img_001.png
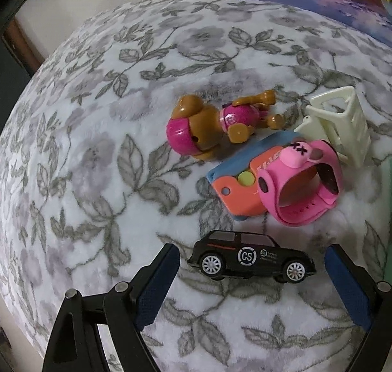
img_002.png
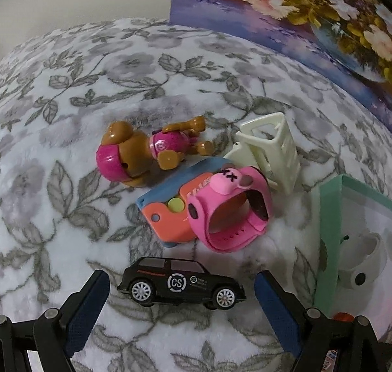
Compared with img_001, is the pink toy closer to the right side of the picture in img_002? no
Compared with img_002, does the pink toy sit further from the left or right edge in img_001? left
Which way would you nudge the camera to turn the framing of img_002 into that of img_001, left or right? left
